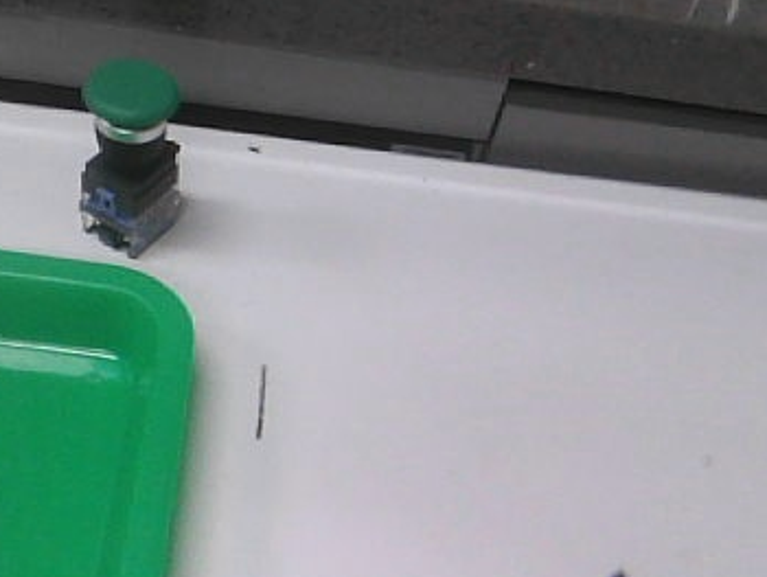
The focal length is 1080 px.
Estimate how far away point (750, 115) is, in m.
0.524
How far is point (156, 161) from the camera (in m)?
0.455
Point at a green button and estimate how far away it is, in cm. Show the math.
Position in the image: (130, 93)
Edge pixels: (84, 94), (178, 94)
Size in the image = 178 - 84 = 94 px
True size ≈ 3.7 cm
Depth = focal length * true size / size in the image = 1080 * 3.7 / 94 = 42.5 cm
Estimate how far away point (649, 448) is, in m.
0.452
